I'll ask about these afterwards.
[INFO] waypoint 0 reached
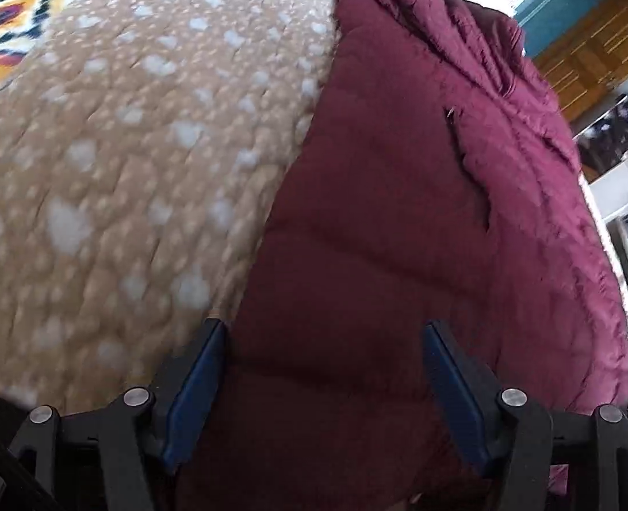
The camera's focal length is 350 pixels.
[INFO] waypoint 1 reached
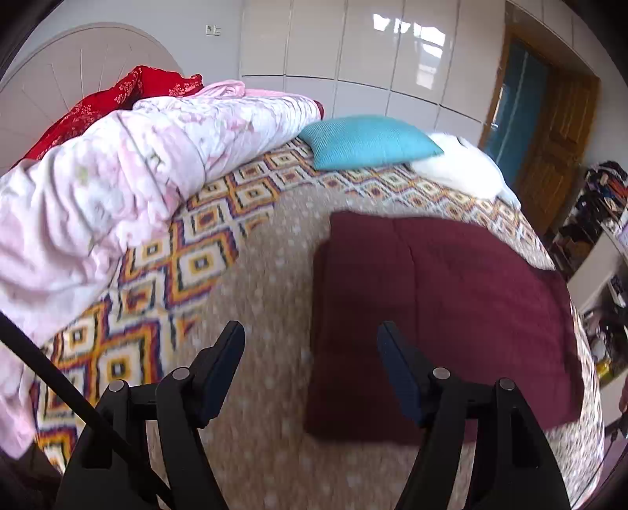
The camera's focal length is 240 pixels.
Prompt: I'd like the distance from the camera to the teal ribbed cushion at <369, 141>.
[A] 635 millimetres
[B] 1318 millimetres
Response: A

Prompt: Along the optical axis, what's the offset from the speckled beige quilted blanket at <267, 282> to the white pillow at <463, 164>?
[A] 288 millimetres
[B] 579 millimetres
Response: A

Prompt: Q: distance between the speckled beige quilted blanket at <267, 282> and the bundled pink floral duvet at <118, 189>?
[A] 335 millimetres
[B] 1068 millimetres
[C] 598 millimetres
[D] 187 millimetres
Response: A

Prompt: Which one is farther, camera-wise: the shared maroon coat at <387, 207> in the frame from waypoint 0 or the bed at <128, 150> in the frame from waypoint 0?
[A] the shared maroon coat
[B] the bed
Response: A

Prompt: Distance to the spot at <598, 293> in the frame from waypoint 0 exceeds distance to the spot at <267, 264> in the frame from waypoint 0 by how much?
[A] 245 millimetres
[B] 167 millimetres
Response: B

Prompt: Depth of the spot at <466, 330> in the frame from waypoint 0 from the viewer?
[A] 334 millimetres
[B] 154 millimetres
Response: B

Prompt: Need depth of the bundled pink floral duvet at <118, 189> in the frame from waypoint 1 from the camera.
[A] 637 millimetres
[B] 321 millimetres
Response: B

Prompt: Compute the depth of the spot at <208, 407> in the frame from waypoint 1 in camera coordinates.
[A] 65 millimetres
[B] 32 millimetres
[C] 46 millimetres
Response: A

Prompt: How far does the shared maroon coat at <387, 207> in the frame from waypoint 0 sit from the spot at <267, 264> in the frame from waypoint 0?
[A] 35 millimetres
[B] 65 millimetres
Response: B

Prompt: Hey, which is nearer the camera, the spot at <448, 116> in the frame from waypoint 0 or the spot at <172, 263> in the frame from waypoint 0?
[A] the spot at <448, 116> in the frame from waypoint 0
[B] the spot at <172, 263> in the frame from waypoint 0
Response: B

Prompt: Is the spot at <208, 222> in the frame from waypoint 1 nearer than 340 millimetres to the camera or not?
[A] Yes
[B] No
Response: B

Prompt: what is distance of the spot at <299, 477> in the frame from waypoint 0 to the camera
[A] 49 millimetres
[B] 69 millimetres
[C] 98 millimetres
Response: C

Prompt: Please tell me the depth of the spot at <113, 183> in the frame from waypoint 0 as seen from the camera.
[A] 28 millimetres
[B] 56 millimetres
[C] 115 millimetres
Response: C

